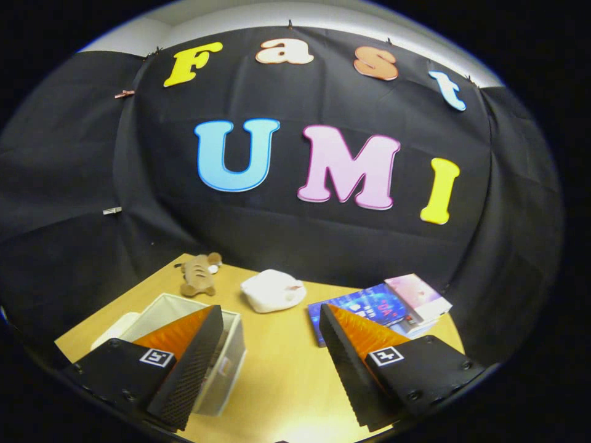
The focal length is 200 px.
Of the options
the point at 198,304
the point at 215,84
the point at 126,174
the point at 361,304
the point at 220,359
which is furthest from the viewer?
the point at 126,174

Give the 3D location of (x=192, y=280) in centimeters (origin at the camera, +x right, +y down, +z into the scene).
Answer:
(-35.1, 23.1, 60.2)

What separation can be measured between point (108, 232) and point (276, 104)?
108.3 cm

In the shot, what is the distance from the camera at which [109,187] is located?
0.72 m

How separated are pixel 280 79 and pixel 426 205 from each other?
82.6 centimetres

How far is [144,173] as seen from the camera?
803mm

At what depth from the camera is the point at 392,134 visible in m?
0.64

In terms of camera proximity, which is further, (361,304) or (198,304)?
(361,304)

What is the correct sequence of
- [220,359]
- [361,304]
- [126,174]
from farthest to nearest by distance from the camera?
1. [126,174]
2. [361,304]
3. [220,359]

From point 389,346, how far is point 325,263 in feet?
2.56

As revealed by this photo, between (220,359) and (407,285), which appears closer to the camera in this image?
(220,359)

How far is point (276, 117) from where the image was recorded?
0.67 m

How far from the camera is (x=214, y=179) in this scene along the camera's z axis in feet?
2.55

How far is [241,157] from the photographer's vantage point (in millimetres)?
736

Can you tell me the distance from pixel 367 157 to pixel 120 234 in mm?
1283

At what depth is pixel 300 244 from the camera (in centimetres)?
82.9

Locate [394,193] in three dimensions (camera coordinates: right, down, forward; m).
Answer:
(0.390, -0.127, 0.717)

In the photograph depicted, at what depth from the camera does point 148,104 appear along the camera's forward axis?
0.67 meters

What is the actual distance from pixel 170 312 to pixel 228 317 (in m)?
0.16

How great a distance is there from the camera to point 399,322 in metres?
0.47

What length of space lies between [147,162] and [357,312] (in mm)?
1164

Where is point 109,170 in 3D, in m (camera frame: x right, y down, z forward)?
(-0.982, -0.336, 0.701)
